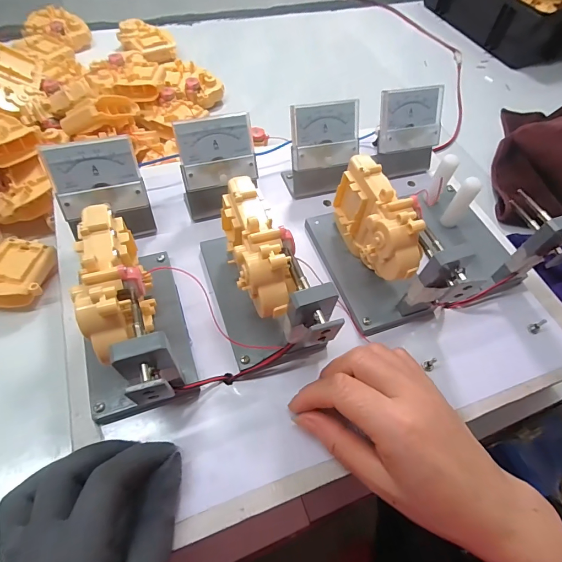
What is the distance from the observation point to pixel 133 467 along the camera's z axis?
198mm

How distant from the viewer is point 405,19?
0.74m

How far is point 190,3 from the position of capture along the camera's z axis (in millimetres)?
729

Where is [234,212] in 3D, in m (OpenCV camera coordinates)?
(-0.032, -0.047, 0.254)

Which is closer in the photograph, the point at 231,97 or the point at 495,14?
the point at 231,97

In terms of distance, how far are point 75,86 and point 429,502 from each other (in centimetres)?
52.7

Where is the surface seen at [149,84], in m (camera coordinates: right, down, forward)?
(-0.167, -0.249, 0.461)

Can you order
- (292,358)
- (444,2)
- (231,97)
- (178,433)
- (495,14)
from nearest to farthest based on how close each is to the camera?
1. (178,433)
2. (292,358)
3. (231,97)
4. (495,14)
5. (444,2)

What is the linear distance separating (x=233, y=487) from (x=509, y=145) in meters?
0.56

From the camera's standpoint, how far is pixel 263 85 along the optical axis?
0.58 meters

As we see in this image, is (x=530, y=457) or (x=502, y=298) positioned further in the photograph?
(x=530, y=457)

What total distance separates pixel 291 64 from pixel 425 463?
0.64m

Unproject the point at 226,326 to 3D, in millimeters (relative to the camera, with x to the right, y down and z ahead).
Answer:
(-42, 35, 278)

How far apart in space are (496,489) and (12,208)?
454mm

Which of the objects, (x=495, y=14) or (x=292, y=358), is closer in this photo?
(x=292, y=358)

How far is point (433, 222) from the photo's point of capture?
34.7 centimetres

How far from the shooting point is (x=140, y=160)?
42.4 centimetres

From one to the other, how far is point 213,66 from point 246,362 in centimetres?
54.7

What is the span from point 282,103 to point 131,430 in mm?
500

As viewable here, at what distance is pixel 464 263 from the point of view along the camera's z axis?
0.24 metres

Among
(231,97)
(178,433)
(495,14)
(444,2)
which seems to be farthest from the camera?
(444,2)

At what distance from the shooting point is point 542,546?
19.7cm

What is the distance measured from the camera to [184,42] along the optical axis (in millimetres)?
637
